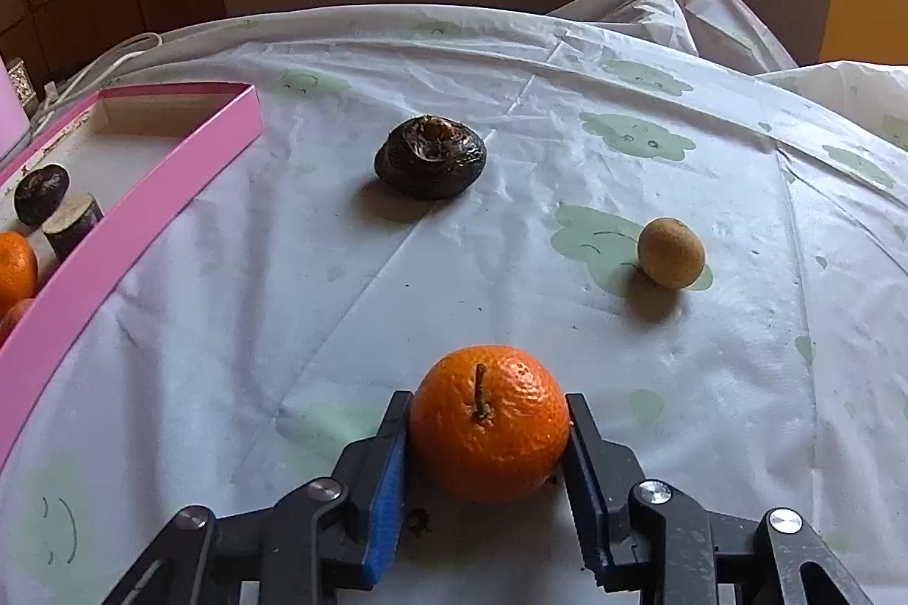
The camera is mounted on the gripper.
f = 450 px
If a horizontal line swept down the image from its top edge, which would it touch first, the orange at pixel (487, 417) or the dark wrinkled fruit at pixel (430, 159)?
the dark wrinkled fruit

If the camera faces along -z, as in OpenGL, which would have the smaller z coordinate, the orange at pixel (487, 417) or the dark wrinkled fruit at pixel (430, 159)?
the dark wrinkled fruit

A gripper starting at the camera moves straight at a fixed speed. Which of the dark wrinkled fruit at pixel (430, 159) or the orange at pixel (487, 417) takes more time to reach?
the dark wrinkled fruit

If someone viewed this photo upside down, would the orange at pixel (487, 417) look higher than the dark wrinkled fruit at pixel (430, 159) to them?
yes

